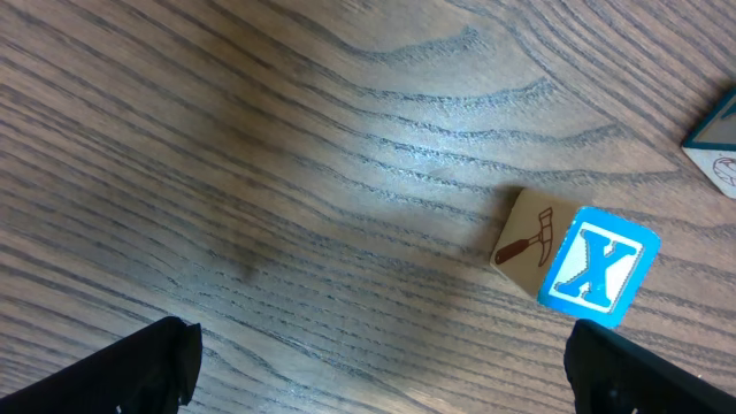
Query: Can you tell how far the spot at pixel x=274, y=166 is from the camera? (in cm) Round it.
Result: Close to 12 centimeters.
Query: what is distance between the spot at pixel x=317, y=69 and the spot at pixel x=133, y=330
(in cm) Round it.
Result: 11 centimeters
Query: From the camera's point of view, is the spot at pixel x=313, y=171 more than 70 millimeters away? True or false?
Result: True
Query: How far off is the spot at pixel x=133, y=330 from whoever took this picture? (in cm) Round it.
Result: Around 12 centimeters.
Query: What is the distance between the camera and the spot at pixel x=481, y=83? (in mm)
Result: 123 millimeters from the camera.
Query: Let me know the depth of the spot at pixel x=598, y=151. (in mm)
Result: 133 millimeters, roughly.
